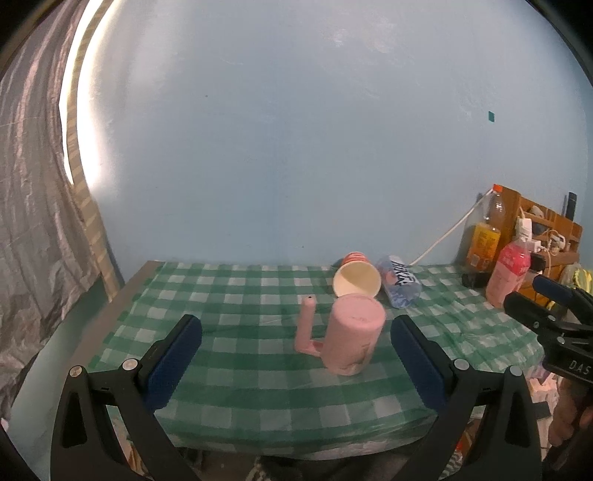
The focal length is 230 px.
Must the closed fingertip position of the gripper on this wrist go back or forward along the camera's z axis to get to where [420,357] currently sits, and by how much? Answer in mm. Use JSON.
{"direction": "back", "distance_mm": 57}

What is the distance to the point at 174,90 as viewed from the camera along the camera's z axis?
35.6 cm

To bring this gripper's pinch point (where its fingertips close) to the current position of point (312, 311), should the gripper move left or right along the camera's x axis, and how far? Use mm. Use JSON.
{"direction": "right", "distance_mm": 22}

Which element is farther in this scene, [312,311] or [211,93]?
[211,93]

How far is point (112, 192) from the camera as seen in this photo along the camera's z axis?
1.440ft

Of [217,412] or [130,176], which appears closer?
[217,412]

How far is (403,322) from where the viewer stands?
97mm

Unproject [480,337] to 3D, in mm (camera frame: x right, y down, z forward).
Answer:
(355, 170, 302)

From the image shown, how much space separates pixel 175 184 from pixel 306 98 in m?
0.340

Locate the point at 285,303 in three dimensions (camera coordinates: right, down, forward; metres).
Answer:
(-0.018, 0.102, 0.417)

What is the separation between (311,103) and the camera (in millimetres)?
395

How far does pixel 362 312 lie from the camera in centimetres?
25.7

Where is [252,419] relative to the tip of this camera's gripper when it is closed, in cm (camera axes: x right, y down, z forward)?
(-4.9, 16.4, 7.5)

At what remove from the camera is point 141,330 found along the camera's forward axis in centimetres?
30.3

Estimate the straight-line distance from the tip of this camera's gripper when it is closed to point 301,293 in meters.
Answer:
0.321

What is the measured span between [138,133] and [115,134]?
8.0cm

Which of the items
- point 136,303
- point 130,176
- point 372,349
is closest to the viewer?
point 372,349

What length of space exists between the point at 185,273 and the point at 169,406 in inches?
12.84

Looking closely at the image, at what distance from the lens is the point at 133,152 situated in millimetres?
405

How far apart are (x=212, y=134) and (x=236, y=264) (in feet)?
1.000

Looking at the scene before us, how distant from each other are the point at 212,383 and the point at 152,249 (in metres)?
0.412

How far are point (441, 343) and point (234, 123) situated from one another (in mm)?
575

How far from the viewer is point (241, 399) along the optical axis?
0.230 metres

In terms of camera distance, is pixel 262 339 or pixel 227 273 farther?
pixel 227 273

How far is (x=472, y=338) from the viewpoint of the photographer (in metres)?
0.305

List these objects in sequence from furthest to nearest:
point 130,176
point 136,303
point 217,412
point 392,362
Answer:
point 130,176, point 136,303, point 392,362, point 217,412

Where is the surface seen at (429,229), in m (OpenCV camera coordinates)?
(0.357, -0.049, 0.530)
